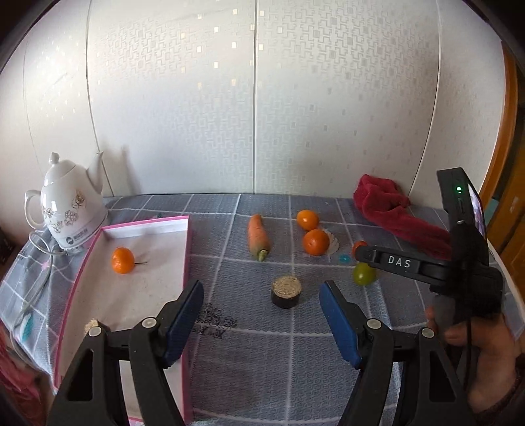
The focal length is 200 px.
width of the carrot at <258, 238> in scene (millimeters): 29
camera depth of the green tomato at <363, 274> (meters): 0.24
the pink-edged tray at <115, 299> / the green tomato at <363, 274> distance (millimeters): 348
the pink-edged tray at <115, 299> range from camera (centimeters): 22
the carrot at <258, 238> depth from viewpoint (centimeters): 29
